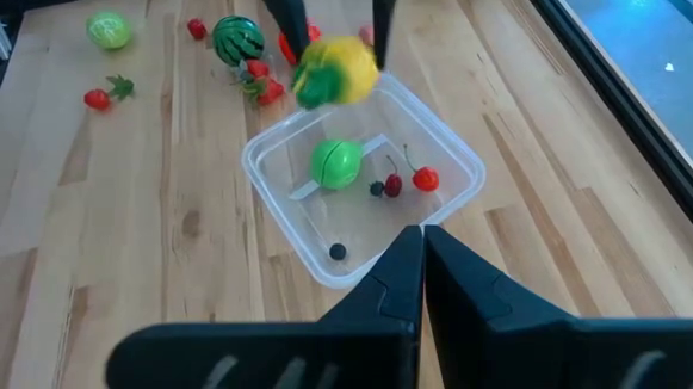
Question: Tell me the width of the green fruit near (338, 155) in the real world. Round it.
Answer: approximately 5 centimeters

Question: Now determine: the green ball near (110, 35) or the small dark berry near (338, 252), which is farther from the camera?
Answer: the green ball

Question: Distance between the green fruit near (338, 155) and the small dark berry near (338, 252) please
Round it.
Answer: approximately 9 centimeters

